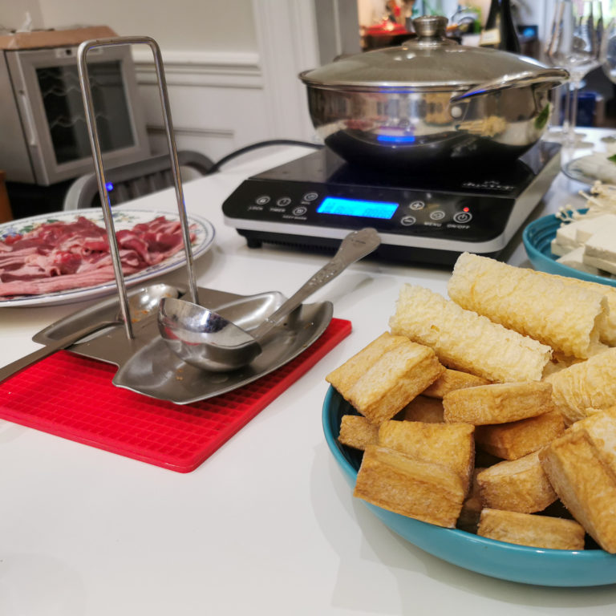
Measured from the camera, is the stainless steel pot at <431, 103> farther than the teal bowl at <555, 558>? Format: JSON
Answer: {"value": true}
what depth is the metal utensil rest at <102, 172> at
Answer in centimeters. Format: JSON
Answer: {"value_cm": 76.2}
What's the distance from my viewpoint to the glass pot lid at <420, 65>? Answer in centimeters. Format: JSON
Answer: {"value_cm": 99.3}
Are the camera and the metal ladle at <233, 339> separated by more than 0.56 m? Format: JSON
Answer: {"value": true}
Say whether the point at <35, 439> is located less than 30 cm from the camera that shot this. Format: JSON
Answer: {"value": false}
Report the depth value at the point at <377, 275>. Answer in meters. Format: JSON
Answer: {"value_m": 1.015}
